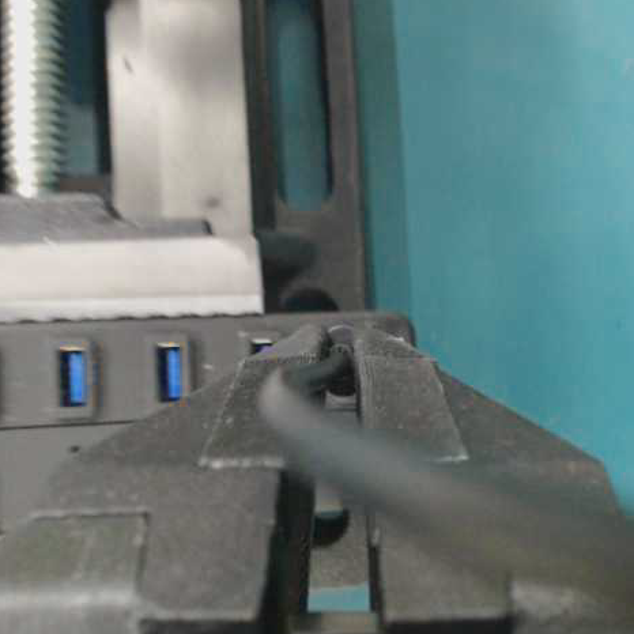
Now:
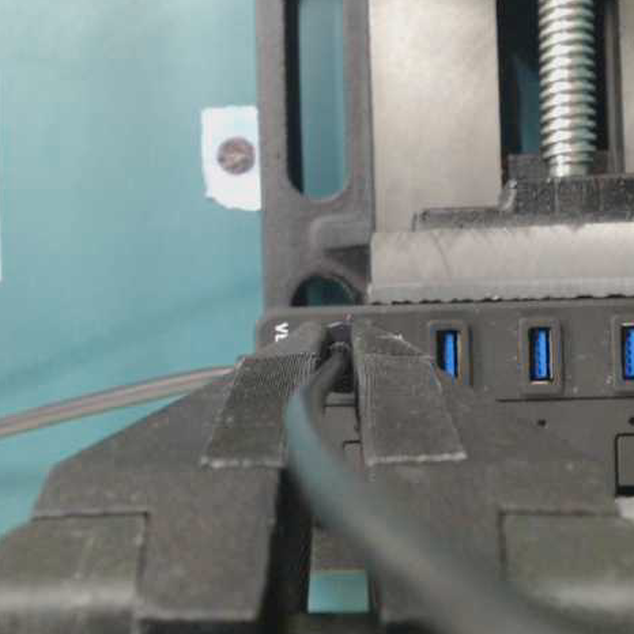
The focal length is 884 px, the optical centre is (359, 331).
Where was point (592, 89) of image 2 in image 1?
[59, 108]
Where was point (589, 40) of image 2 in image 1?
[56, 58]
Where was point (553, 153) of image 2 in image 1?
[15, 173]
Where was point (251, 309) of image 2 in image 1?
out of view
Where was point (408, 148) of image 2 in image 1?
out of view
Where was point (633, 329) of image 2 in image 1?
[75, 354]
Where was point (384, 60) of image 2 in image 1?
out of view
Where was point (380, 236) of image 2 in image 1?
out of view
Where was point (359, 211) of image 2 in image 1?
out of view
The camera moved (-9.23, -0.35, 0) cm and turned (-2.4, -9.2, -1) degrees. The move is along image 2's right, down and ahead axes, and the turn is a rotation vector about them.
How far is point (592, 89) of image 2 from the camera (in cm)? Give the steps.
Same point in image 1: (59, 108)
Lens distortion: small
Corrected for the turn = (59, 108) rotated by (2.4, 9.2, 1) degrees = (212, 74)
Disparity in x = 212 - 592 = -380 px
Pixels from centre = 212 - 359 = -147 px
Depth = (focal length · move right - pixels from centre · move ahead) / disparity = (884 · (-9.23) - (-147) · 0) / (-380) = (-8159.32 - 0) / (-380) = -8159.32 / (-380) = 21.5 cm
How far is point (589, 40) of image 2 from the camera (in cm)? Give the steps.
Same point in image 1: (56, 58)
Lens distortion: small
Corrected for the turn = (56, 58) rotated by (2.4, 9.2, 1) degrees = (210, 25)
Disparity in x = 210 - 589 = -379 px
Pixels from centre = 210 - 359 = -149 px
Depth = (focal length · move right - pixels from centre · move ahead) / disparity = (884 · (-9.23) - (-149) · 0) / (-379) = (-8159.32 - 0) / (-379) = -8159.32 / (-379) = 21.5 cm
